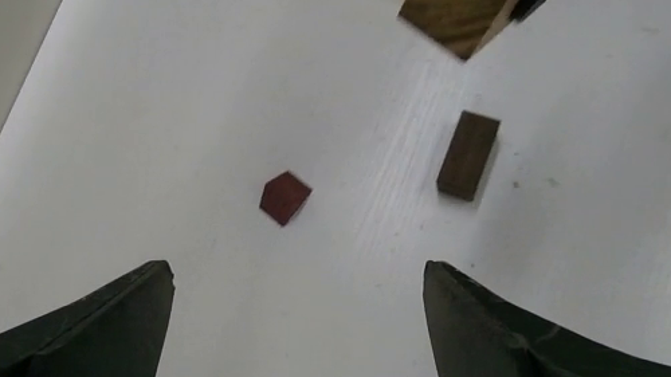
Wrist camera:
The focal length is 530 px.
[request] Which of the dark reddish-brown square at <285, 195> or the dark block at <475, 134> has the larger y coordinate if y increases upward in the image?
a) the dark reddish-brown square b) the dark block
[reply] b
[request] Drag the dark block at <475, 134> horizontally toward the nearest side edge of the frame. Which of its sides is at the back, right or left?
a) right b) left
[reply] b
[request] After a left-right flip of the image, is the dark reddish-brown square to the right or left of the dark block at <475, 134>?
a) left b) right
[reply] b
